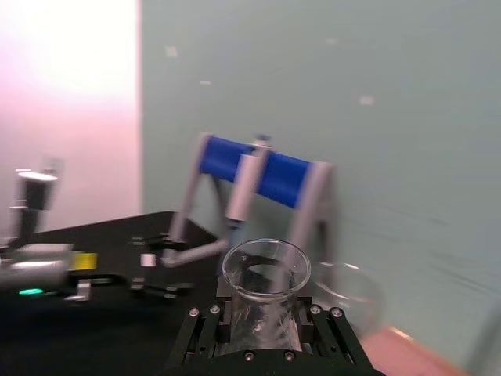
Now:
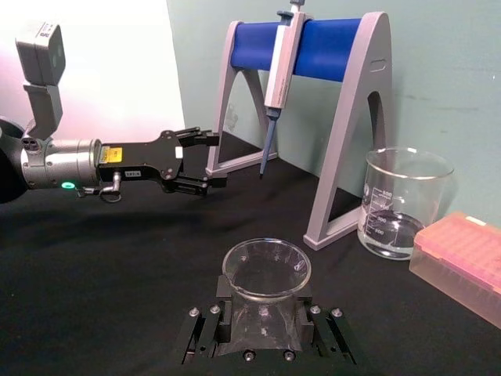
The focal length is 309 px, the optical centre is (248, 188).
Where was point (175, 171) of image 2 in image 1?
[145, 280]
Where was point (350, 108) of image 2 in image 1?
[303, 235]
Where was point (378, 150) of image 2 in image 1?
[327, 263]
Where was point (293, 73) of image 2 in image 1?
[257, 192]
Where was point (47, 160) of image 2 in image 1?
[18, 268]
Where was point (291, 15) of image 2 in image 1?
[258, 148]
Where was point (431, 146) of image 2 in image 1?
[367, 264]
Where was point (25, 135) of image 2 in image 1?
[1, 245]
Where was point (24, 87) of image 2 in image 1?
[18, 210]
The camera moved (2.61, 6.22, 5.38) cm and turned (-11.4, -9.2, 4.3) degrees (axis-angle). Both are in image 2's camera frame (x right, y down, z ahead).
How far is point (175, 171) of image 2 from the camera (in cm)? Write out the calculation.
Match in image 1: (145, 280)
Lens distortion: small
Without the rotation = (145, 280) rotated by (11.4, 9.2, -4.3) degrees = (205, 219)
Parallax in y = 219 - 171 = 48 px
Pixels from centre = 219 - 188 = 31 px
Depth = (focal length * move down - pixels from centre * move ahead) / parallax = (309 * 6.22 - 31 * 5.38) / 48 = (1921.98 - 166.78) / 48 = 1755.2 / 48 = 36.6 cm
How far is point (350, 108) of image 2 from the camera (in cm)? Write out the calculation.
Match in image 1: (303, 235)
Lens distortion: small
Without the rotation = (303, 235) rotated by (11.4, 9.2, -4.3) degrees = (357, 167)
Parallax in y = 167 - 108 = 59 px
Pixels from centre = 167 - 188 = -21 px
Depth = (focal length * move down - pixels from centre * move ahead) / parallax = (309 * 6.22 - (-21) * 5.38) / 59 = (1921.98 - (-112.98)) / 59 = 2034.96 / 59 = 34.5 cm
